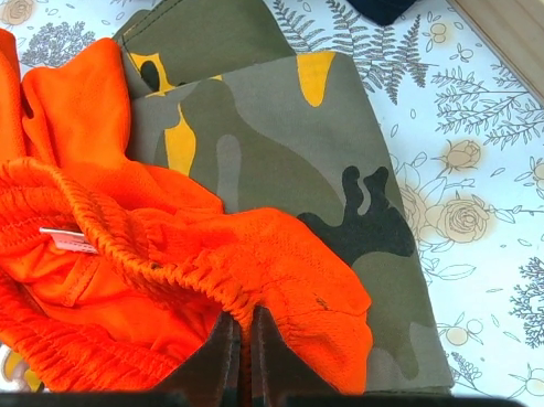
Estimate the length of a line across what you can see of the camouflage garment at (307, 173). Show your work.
Physical size ≈ 23.3 cm
Opposite edges: (144, 13), (427, 291)
Size in the image = √((427 − 144)² + (291 − 13)²) = 397 px
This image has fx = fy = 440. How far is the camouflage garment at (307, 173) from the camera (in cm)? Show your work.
Distance = focal length × physical size ÷ size in the image = 440 × 23.3 ÷ 397 = 25.8 cm
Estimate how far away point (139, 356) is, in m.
0.189
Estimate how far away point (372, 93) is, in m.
0.272
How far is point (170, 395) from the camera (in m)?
0.036
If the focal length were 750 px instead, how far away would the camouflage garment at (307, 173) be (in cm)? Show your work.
Distance = focal length × physical size ÷ size in the image = 750 × 23.3 ÷ 397 = 44.0 cm
